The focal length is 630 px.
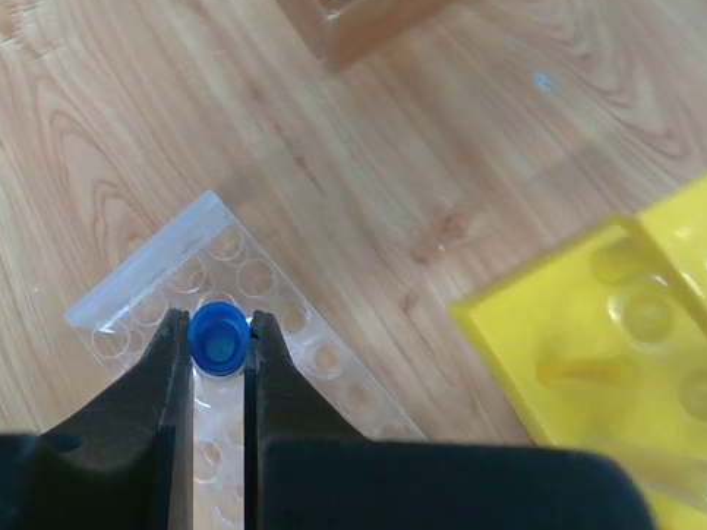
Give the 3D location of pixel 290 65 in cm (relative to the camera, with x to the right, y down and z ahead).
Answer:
(-2.9, -9.0, 28.2)

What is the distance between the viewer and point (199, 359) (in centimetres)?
11.4

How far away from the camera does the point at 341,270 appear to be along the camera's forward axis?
0.873 feet

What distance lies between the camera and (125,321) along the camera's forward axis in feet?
0.845

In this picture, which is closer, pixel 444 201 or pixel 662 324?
pixel 662 324

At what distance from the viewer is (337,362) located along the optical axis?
0.818 feet

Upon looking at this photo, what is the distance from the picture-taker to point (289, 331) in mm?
251

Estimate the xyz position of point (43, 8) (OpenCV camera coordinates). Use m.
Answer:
(-0.153, -0.127, 0.286)

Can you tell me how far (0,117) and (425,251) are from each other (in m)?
0.207

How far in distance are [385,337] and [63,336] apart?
0.138 meters

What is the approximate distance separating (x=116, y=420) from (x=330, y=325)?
18.5 centimetres

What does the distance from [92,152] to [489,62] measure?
18.1 centimetres

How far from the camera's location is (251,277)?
0.260 meters

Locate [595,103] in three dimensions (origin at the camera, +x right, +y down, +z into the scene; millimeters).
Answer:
(99, -68, 280)

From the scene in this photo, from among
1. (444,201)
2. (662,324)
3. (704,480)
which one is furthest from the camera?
(444,201)

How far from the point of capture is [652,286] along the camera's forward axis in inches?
9.90

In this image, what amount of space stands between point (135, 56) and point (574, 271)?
0.695 feet

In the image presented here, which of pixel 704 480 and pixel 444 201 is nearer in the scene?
pixel 704 480

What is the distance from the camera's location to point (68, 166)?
272 mm

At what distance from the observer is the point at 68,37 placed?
284 millimetres

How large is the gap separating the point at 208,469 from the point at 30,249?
0.264 metres

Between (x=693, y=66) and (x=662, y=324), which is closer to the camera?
(x=662, y=324)

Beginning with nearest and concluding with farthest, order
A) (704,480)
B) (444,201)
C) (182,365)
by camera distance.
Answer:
1. (182,365)
2. (704,480)
3. (444,201)
